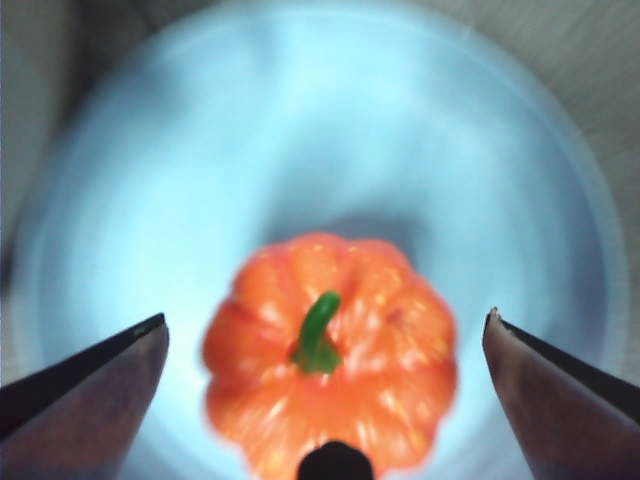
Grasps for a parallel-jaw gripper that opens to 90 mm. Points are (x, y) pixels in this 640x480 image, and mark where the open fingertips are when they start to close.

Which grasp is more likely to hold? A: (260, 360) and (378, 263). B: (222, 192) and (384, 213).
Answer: A

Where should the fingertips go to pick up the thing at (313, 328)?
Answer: [[260, 315], [379, 332]]

